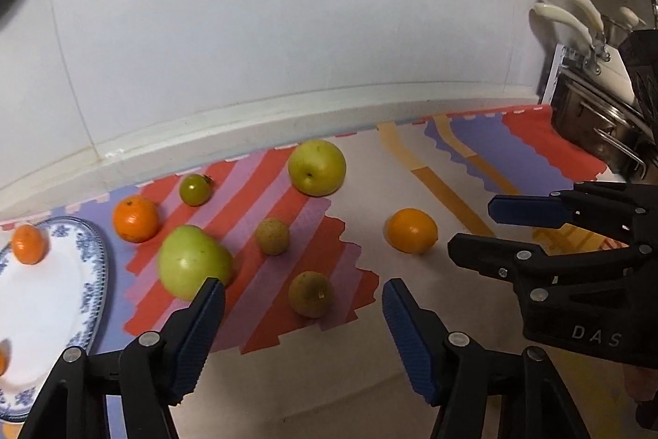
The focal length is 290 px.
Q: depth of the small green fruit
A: Close to 24.2 cm.
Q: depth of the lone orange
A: Close to 19.4 cm.
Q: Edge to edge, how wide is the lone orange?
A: I'd estimate 3.7 cm.
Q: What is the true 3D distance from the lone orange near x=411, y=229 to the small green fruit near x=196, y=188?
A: ~18.1 cm
